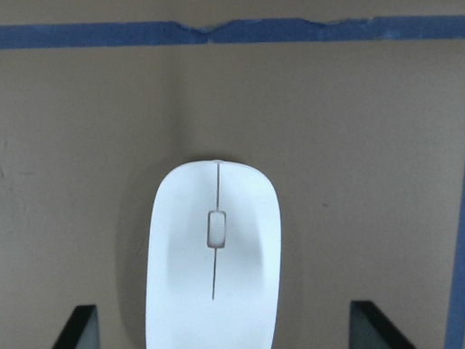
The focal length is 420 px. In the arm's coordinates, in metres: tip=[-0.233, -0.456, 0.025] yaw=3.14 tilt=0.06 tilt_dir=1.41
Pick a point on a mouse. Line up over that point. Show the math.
Mouse: at (213, 263)
Where the gripper would land: (218, 287)
Error right in the picture ≈ -0.002 m
Error up in the picture ≈ 0.011 m
Picture right, in the arm's axes = (cos(yaw), sin(yaw)) = (cos(3.14), sin(3.14)) = (-1.000, 0.002)
Picture up, in the arm's axes = (-sin(yaw), cos(yaw)) = (-0.002, -1.000)
Move = error right × picture right + error up × picture up = -0.002 × (-1.000, 0.002) + 0.011 × (-0.002, -1.000) = (0.002, -0.011) m
Target = tip + move = (-0.233, -0.456) + (0.002, -0.011) = (-0.231, -0.467) m
Distance to move = √(0.002² + (-0.011)²) = 0.011 m
Lined up already (within 0.02 m)? 0.011 < 0.02, so yes
